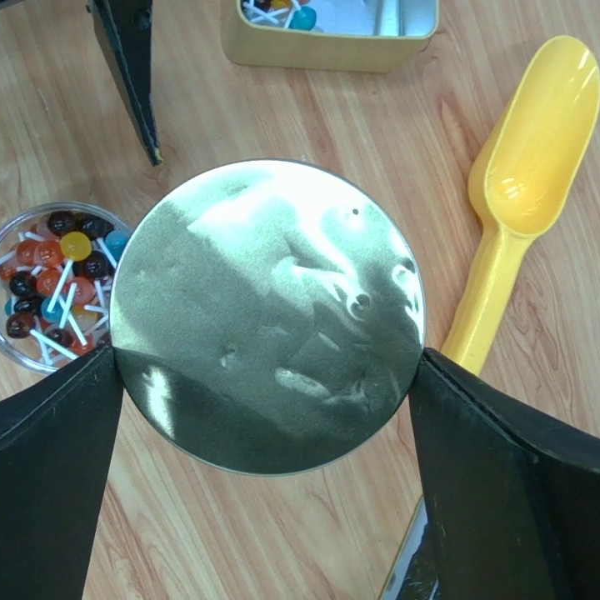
To grasp the round metal lid, the gripper must open about 7.8 cm.
The round metal lid has a depth from the camera of 13.3 cm.
